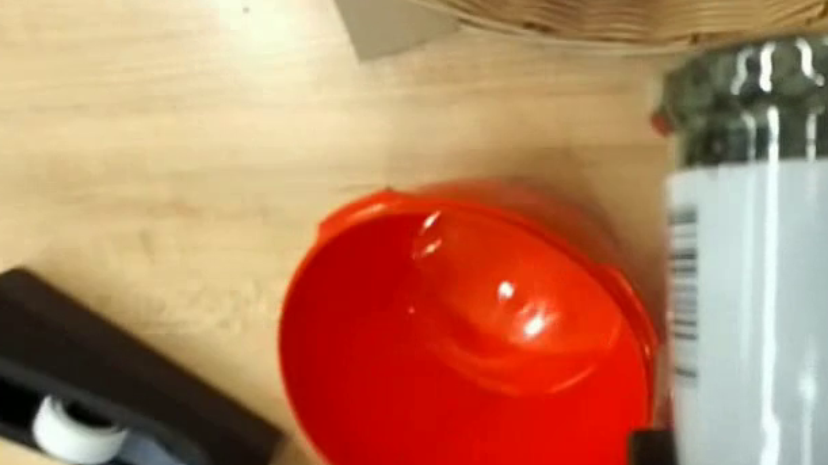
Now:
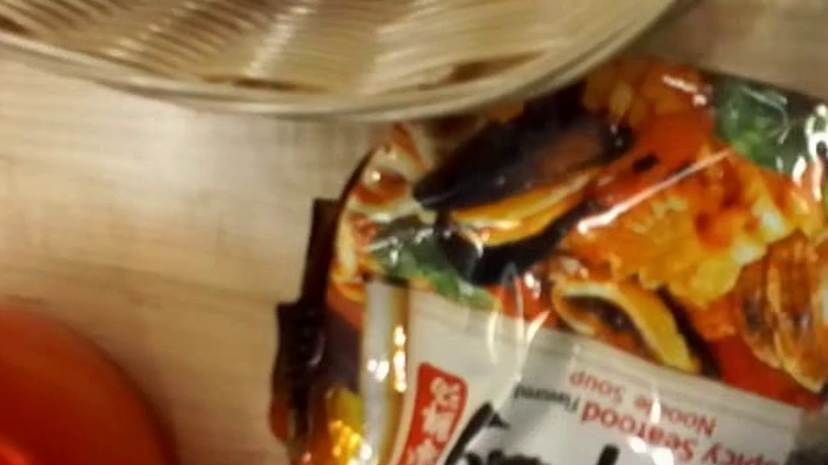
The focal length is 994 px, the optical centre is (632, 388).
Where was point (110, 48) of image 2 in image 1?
[598, 22]
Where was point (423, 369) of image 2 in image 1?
hidden
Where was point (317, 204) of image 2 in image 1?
hidden
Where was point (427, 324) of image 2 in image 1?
hidden
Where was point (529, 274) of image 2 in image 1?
out of view
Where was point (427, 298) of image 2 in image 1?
hidden
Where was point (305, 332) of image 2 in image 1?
hidden
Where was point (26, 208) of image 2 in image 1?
[501, 120]
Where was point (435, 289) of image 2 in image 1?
out of view
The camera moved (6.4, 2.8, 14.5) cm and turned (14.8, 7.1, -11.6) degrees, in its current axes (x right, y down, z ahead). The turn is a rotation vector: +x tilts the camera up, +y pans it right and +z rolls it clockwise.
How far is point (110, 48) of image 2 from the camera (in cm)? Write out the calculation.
In image 1: (598, 22)
Lens distortion: small
Corrected for the turn = (598, 22) rotated by (-14.8, -7.1, 11.6) degrees = (525, 279)
Parallax in x = 525 - 110 = 415 px
Pixels from centre = 525 - 632 = -107 px
Depth = (focal length * move right - pixels from centre * move ahead) / parallax = (994 * 6.4 - (-107) * 14.5) / 415 = (6361.6 - (-1551.5)) / 415 = 7913.1 / 415 = 19.1 cm
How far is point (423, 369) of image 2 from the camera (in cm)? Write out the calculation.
In image 1: hidden, so can't triangulate
Depth: about 20.6 cm
